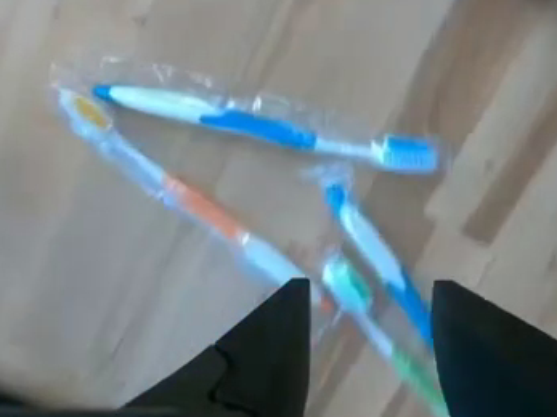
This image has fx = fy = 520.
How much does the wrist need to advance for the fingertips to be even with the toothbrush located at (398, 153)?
6.7 in
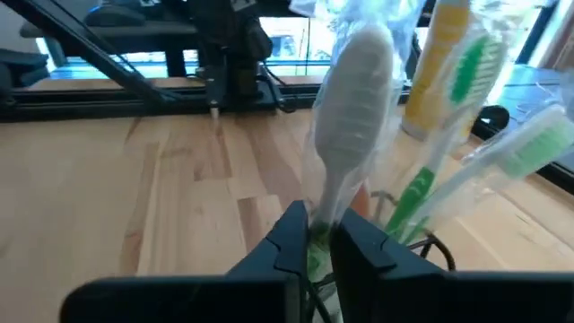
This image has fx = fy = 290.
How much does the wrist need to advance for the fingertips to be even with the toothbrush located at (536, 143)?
0.4 in
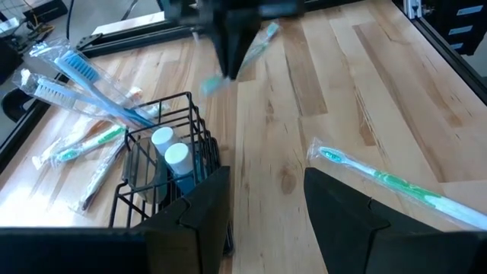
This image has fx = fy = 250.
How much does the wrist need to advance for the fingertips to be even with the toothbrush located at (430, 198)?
4.4 in
